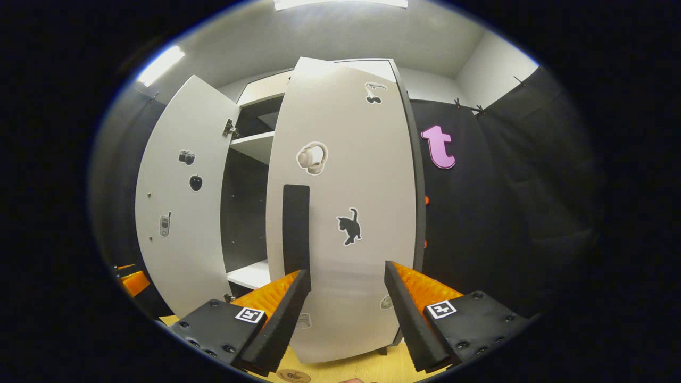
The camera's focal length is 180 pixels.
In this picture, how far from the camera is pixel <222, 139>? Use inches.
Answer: About 15.9 inches
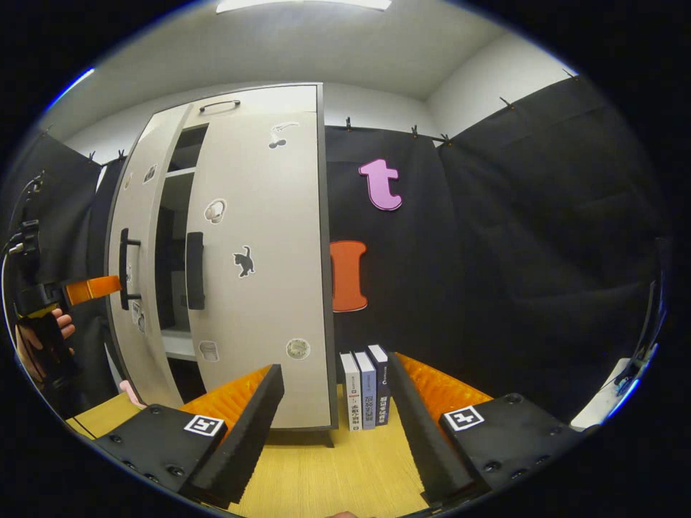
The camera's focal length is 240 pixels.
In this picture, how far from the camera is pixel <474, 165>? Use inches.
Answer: About 37.7 inches
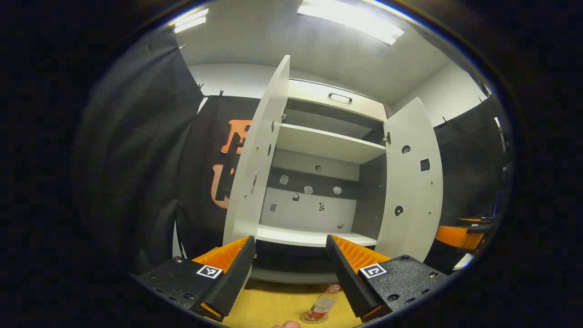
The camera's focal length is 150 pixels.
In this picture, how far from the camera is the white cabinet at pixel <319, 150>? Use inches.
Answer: About 28.1 inches
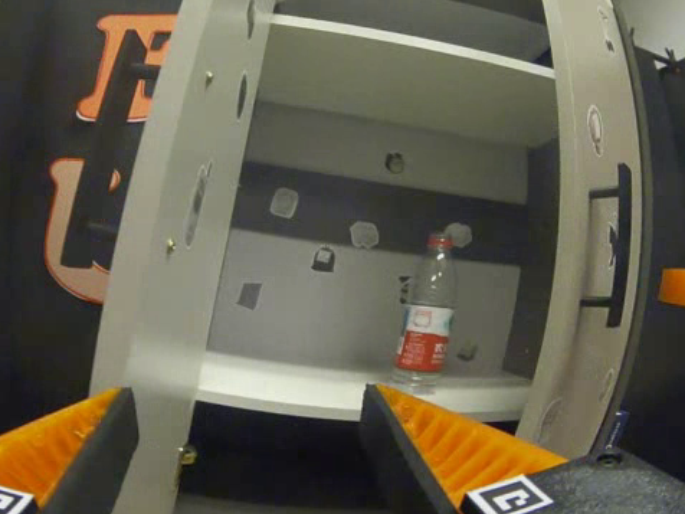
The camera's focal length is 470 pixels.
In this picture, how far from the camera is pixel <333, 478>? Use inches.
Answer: About 26.7 inches
